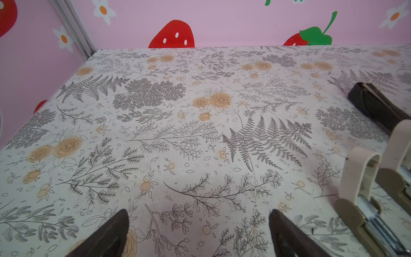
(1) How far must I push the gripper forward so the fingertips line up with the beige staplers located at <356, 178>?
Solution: 1.8 inches
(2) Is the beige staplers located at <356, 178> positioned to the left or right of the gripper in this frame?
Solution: Right
